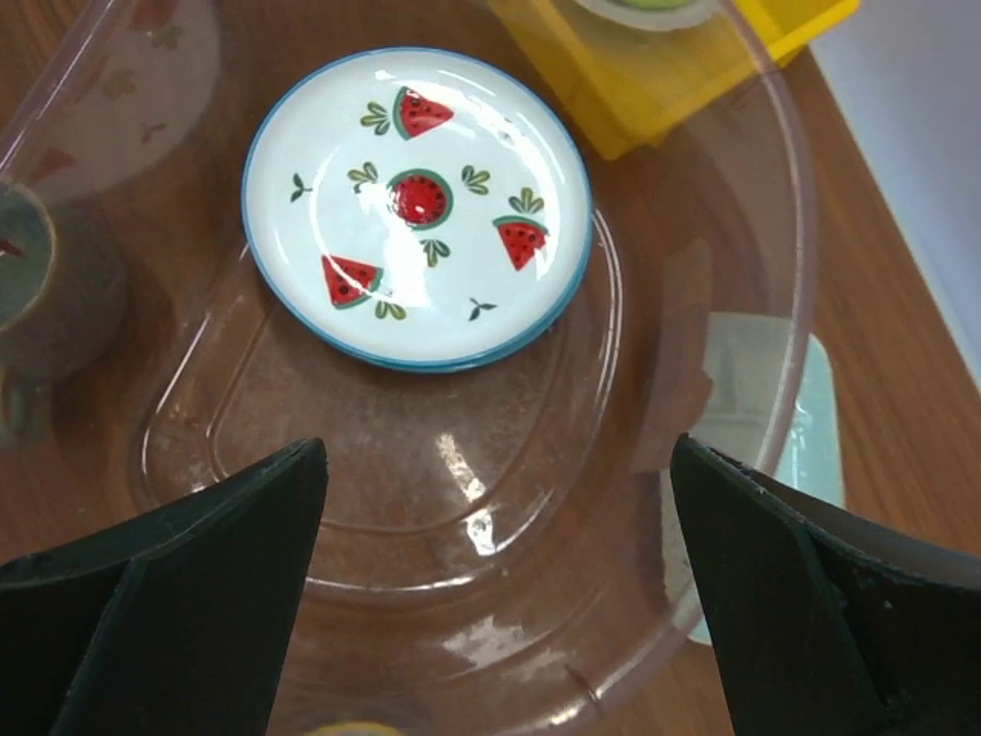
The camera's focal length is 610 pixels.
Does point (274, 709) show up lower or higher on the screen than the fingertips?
Lower.
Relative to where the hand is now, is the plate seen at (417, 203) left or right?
Left.
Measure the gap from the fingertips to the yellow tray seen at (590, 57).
~31.6 centimeters.
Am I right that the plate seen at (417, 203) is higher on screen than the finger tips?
Yes.
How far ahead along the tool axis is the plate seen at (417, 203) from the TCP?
~23.6 centimeters.
